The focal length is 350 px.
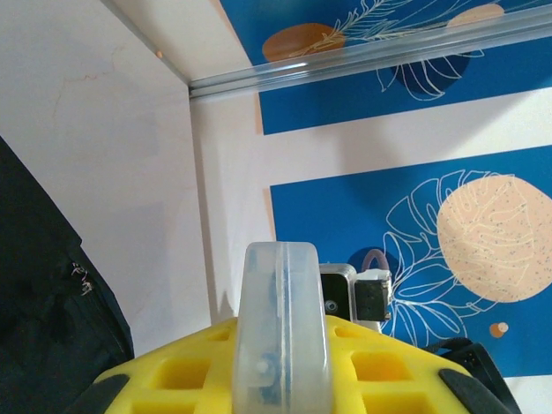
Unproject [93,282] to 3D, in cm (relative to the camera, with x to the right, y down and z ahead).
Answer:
(-13.9, 5.7, 26.2)

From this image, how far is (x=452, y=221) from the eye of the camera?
673 millimetres

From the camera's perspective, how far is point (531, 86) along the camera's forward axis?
0.663 meters

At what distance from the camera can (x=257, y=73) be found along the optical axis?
734mm

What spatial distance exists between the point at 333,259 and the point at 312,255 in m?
0.642

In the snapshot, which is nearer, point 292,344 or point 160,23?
point 292,344

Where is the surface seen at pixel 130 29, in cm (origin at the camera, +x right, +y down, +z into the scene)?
(-22.3, -27.2, 52.7)

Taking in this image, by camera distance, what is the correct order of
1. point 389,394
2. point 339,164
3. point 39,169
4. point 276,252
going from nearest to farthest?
point 389,394 < point 276,252 < point 39,169 < point 339,164

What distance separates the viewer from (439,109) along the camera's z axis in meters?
0.693

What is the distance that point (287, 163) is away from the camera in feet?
2.421

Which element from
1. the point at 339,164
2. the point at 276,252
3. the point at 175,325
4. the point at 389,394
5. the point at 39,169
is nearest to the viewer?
the point at 389,394

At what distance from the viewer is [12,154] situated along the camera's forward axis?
20.6 centimetres

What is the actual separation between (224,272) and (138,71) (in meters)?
0.421

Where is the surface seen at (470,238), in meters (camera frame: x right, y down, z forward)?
(0.376, 0.061, 0.665)

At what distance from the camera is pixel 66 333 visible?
237 millimetres

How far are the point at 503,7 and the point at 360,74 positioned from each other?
0.272 metres

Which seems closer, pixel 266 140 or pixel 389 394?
pixel 389 394

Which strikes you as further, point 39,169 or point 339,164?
point 339,164

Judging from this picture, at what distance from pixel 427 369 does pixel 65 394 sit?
259mm

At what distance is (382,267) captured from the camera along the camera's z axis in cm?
68.9

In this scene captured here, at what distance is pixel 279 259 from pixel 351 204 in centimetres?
65.0

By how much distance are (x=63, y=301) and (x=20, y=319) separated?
0.111 feet

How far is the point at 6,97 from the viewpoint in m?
0.289
